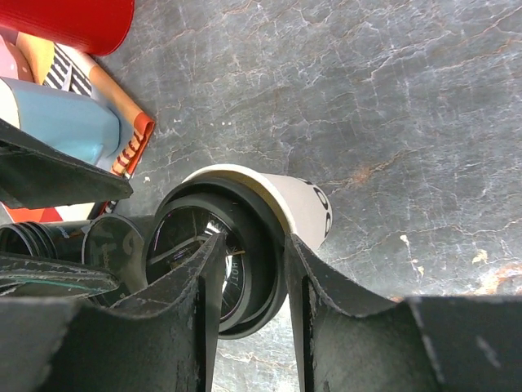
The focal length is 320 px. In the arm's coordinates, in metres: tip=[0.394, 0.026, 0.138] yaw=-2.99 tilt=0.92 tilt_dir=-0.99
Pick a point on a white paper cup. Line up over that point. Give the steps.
White paper cup: at (302, 207)
Where the gripper would land: (255, 241)
Offset right in the picture ≈ 0.007 m
Offset up in the picture ≈ 0.012 m
Picture right, in the arm's axes = (cos(yaw), sin(yaw)) = (cos(-2.99), sin(-2.99)) = (-0.989, -0.151)
Picture up, in the arm's axes = (-sin(yaw), cos(yaw)) = (0.151, -0.989)
Move = offset right × picture right + offset up × picture up = 0.007 × (-0.989, -0.151) + 0.012 × (0.151, -0.989) = (-0.005, -0.013) m
New position = tip + move = (0.394, 0.026) + (-0.005, -0.013) = (0.389, 0.013) m
Distance to move = √((-0.005)² + (-0.013)²) = 0.014 m
Already lined up (within 0.02 m)? 0.014 < 0.02, so yes
